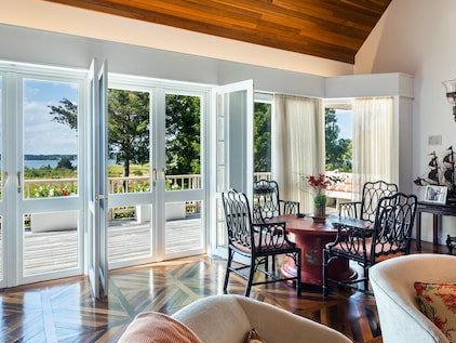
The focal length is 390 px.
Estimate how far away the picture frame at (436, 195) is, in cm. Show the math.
Edge pixels: (423, 194), (447, 194)
Physical span ≈ 31.5 cm
Span in pixels = 447 - 423 = 24 px
Depth = focal length · physical span / span in pixels = 390 · 31.5 / 24 = 511.9 cm
